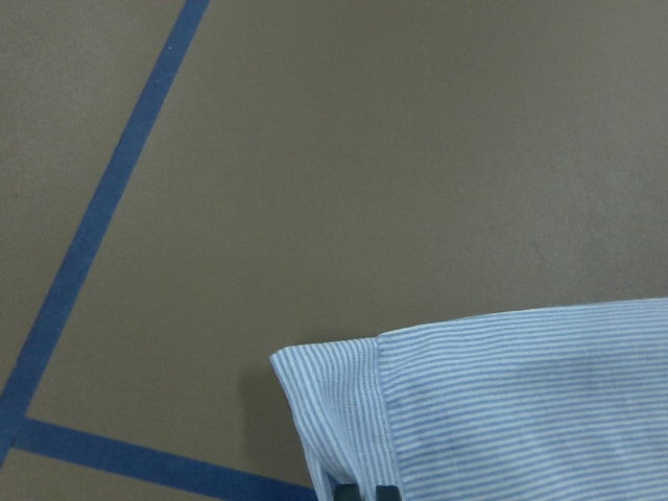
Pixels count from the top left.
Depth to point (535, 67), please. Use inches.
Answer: 9.9 in
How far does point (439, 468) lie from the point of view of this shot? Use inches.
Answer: 6.6 in
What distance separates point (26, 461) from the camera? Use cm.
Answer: 15.7 cm
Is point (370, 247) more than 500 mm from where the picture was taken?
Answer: No
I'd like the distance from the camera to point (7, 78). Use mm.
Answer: 198 mm
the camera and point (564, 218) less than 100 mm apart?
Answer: No
